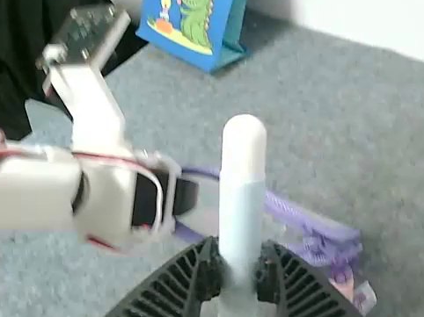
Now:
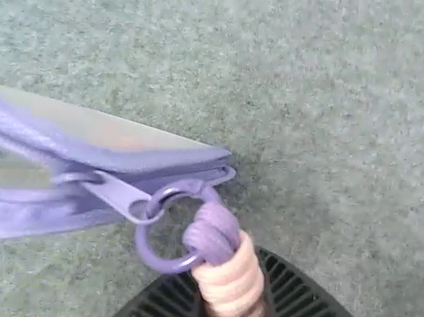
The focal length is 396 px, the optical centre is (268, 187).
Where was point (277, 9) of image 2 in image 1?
[395, 126]
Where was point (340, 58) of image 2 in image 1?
out of view
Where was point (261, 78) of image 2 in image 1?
[382, 178]
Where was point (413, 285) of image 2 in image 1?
out of view
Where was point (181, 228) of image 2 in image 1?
hidden
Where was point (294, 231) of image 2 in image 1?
[407, 294]
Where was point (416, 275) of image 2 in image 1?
out of view
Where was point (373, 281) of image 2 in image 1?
out of view
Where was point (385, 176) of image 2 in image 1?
out of view
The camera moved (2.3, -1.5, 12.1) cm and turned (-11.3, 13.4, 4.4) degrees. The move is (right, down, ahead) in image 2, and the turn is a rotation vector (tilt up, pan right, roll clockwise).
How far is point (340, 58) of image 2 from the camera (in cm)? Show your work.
Match in image 1: out of view, so can't triangulate
Depth ≈ 33.3 cm
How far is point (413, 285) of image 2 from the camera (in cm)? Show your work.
Match in image 1: out of view, so can't triangulate
Depth ≈ 25.5 cm
